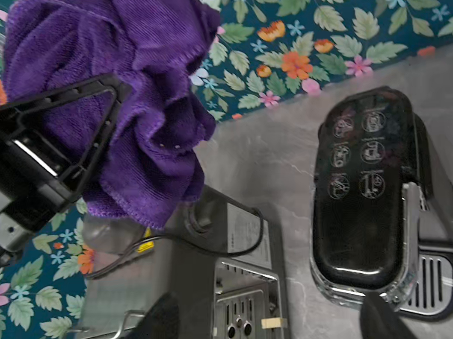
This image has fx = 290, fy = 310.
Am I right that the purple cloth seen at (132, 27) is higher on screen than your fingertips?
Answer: yes
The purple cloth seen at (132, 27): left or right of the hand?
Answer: left
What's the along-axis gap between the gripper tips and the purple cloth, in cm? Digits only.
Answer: 12.2
